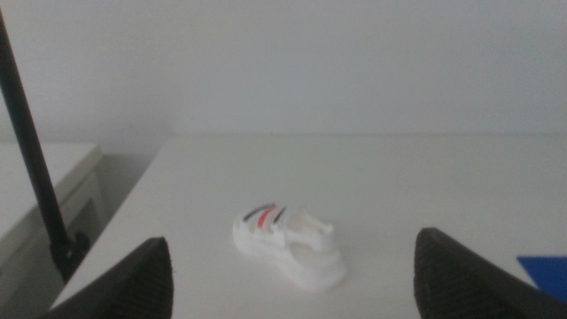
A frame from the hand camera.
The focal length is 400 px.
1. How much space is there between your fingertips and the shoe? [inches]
9.7 inches
